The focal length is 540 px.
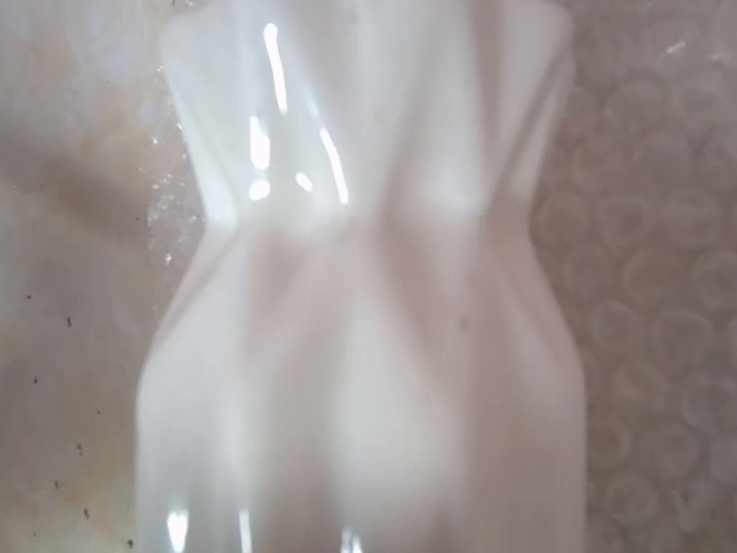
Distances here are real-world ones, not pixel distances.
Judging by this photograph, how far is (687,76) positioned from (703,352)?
0.05m

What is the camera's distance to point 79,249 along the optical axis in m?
0.17

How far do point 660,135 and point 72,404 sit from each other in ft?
0.58

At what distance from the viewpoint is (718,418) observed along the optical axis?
10.0 centimetres

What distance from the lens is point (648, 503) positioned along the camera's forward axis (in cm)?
10.4

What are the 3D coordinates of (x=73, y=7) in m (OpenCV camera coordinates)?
(-0.093, -0.078, 0.172)

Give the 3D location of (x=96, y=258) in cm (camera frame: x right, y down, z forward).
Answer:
(-8.5, -0.5, 16.7)

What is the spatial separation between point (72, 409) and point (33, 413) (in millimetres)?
21

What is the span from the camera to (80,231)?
0.17 m

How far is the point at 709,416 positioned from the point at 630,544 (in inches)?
1.09

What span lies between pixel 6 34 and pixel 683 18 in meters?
0.20

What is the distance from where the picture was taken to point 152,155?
6.17 inches

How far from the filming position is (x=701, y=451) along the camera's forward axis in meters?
0.10

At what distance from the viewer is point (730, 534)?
0.322 ft

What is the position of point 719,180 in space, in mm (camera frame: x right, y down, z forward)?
(62, -16, 100)

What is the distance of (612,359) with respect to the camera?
10.7cm

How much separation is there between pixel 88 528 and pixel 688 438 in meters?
0.17

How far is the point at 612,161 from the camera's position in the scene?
0.351 ft
